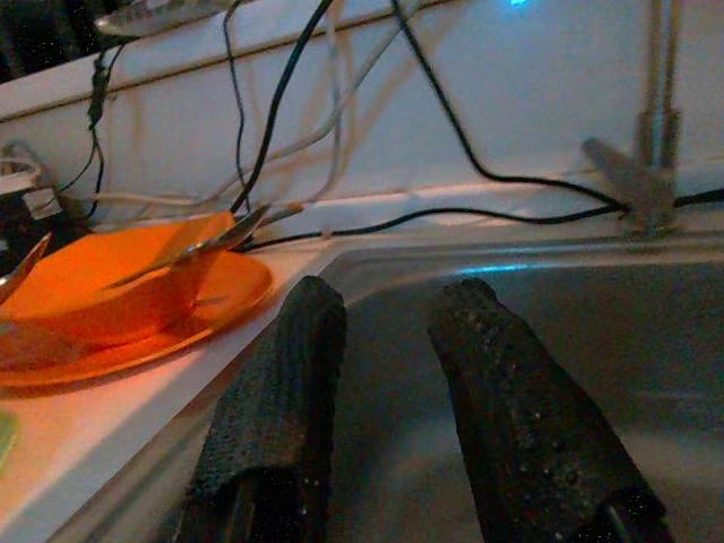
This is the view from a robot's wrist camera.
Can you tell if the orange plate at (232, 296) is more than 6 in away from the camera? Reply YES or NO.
YES

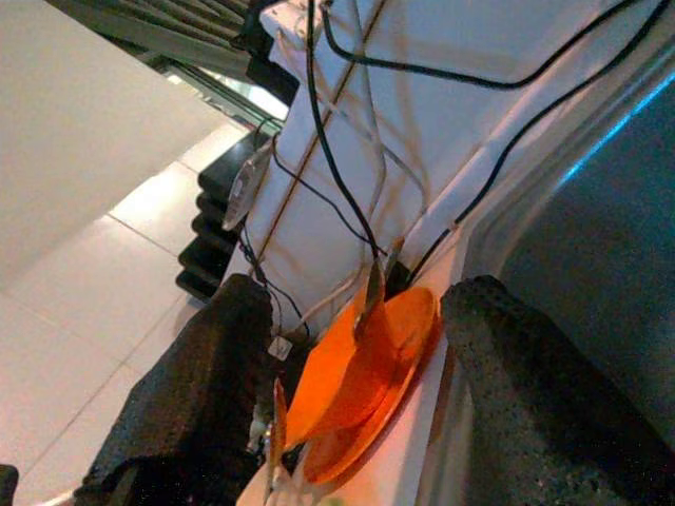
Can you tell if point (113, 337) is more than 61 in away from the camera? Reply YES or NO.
NO

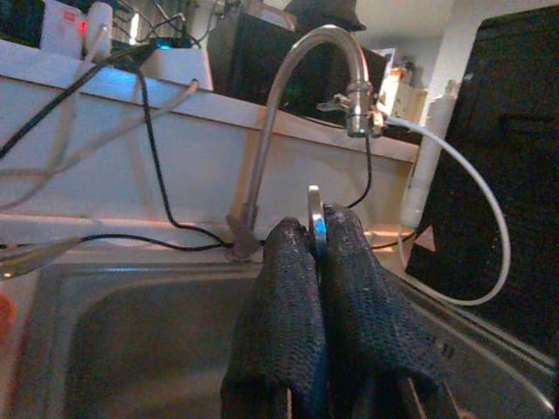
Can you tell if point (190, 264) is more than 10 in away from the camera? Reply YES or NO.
YES

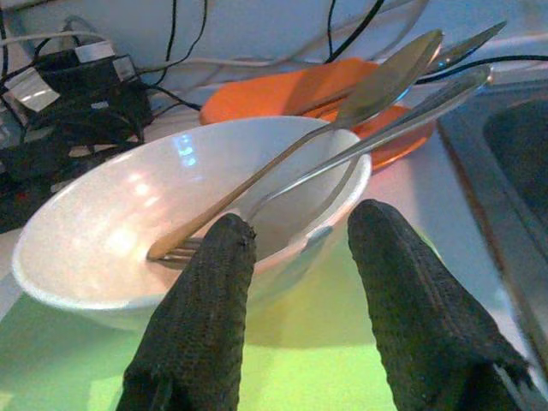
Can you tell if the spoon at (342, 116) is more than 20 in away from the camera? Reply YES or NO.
NO

